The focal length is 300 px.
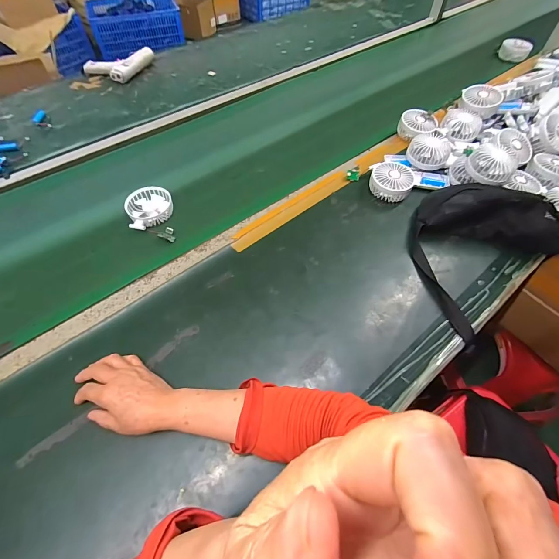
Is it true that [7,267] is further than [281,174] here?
No

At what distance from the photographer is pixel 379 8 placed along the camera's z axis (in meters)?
1.160

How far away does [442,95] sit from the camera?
34.73 inches

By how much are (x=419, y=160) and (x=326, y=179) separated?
19.8cm

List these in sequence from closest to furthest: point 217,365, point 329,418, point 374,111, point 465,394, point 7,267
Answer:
1. point 329,418
2. point 217,365
3. point 7,267
4. point 465,394
5. point 374,111

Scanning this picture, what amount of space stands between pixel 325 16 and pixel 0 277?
130.5cm

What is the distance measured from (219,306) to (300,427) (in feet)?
0.764

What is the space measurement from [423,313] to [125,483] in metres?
0.497

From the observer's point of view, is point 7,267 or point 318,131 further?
point 318,131

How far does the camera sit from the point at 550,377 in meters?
0.726

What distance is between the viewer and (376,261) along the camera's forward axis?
1.876 feet

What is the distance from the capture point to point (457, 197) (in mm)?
550

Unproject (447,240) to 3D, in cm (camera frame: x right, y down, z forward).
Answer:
(31.9, -7.3, 58.0)

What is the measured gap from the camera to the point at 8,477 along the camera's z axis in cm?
39.0

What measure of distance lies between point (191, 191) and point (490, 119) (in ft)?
2.354

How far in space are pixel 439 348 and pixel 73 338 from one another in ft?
1.882

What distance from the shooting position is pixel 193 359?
1.528 ft

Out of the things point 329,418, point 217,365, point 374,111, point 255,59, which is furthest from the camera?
point 255,59

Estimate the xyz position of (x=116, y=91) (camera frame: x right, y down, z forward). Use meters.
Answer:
(-0.464, -0.536, 0.869)

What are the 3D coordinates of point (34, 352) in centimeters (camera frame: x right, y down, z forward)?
(-37.4, 11.1, 46.5)

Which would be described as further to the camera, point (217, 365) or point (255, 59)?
point (255, 59)

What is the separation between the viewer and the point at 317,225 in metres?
0.599

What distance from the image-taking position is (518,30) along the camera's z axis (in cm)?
100.1
